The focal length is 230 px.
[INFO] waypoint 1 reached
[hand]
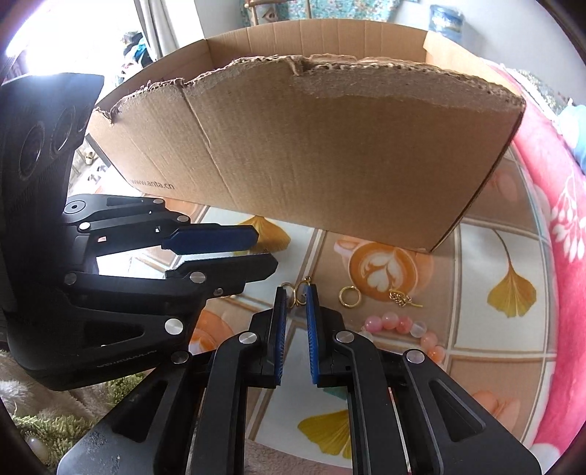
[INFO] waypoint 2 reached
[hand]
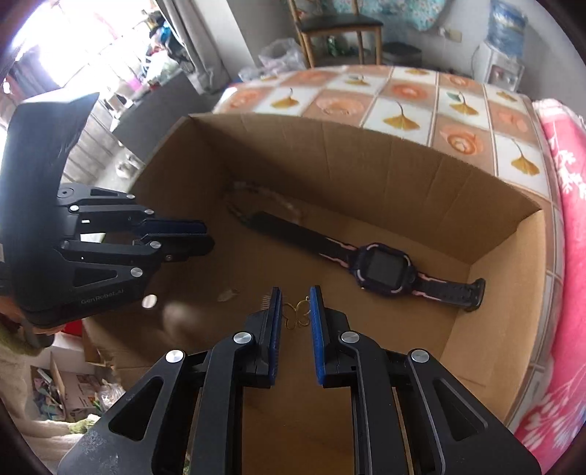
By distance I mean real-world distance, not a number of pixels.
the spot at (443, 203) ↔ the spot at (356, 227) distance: 0.087 m
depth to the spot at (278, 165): 0.188 m
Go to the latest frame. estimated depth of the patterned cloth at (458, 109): 0.108 m
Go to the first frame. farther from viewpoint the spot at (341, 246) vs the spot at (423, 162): the spot at (341, 246)
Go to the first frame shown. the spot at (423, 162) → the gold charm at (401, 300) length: 0.095 m
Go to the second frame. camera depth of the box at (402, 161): 0.116 m
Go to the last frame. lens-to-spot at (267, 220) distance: 0.210 m
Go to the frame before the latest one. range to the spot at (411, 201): 0.100 m
